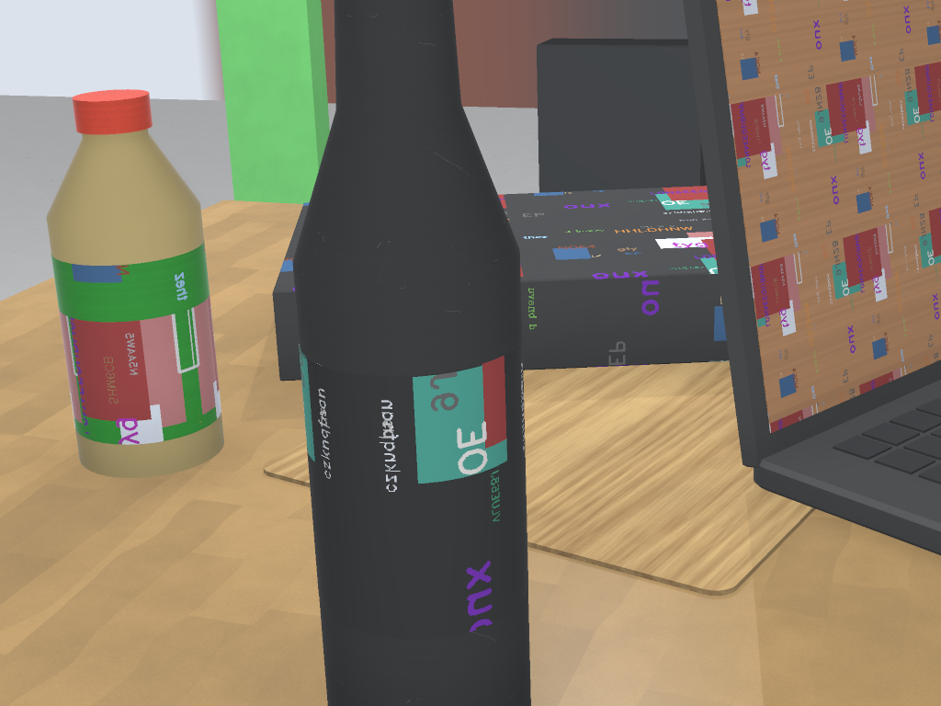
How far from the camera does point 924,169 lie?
1.978 feet

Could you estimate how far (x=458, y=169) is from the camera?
1.148 ft

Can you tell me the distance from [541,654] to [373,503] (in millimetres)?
106

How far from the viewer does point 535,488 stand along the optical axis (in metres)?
0.554

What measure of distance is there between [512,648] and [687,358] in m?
0.316

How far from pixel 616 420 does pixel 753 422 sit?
9.0 cm

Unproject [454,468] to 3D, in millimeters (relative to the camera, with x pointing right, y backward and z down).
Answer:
(-4, -362, 30)

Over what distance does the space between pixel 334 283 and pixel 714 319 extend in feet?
1.184

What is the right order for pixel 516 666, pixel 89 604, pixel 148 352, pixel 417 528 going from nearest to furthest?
pixel 417 528 < pixel 516 666 < pixel 89 604 < pixel 148 352

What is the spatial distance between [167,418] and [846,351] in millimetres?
279

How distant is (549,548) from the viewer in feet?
1.662

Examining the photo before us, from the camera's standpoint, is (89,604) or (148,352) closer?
(89,604)

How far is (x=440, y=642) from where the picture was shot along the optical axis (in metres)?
0.377

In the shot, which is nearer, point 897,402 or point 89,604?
point 89,604

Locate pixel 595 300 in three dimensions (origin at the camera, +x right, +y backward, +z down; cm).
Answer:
(6.0, -67.2, -2.5)

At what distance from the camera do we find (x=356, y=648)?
384 millimetres

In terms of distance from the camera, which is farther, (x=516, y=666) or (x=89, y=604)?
(x=89, y=604)

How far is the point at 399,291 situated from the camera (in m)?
0.345

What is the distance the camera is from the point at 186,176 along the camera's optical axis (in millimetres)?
4391

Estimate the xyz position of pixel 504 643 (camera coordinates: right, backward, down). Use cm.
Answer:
(0.9, -38.9, 8.0)

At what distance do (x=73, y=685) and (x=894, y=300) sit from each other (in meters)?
0.362

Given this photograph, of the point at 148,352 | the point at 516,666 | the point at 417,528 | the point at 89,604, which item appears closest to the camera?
the point at 417,528

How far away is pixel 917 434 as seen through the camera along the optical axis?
1.836 feet
